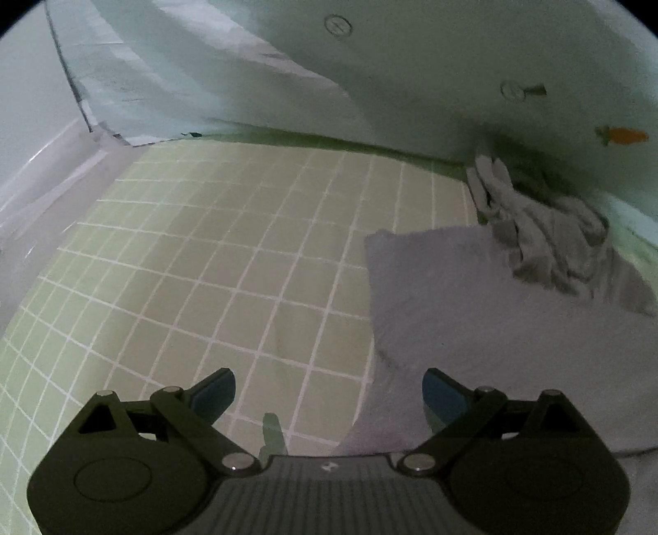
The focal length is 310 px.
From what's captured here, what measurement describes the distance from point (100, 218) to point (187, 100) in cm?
20.2

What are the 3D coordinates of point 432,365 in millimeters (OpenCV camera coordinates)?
(64, 45, 182)

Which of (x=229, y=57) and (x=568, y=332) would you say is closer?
(x=568, y=332)

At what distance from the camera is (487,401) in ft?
0.275

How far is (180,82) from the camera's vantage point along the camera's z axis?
30.4 cm

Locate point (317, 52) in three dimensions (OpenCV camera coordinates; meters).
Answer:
(-0.014, -0.257, 0.251)

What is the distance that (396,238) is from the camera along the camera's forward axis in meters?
0.257

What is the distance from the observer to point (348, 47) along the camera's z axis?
0.238 metres

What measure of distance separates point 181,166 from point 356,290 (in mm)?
298

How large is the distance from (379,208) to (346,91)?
148 mm

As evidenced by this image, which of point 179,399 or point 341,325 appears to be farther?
point 341,325

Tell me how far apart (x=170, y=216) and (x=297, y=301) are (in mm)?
182

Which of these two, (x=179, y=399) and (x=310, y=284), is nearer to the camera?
(x=179, y=399)

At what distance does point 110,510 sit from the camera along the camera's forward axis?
0.112 feet

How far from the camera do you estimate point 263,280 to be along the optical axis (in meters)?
0.240

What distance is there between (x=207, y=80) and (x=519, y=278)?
0.421 metres

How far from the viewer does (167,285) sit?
235 millimetres

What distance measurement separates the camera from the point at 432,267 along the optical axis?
237 mm

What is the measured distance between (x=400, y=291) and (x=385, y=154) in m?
0.226

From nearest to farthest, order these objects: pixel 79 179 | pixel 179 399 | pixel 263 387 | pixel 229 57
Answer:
pixel 179 399 < pixel 263 387 < pixel 229 57 < pixel 79 179

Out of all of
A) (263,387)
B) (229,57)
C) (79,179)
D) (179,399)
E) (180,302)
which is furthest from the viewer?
(79,179)

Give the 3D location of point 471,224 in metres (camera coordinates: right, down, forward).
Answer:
(0.146, -0.073, 0.288)

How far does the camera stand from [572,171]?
0.288m
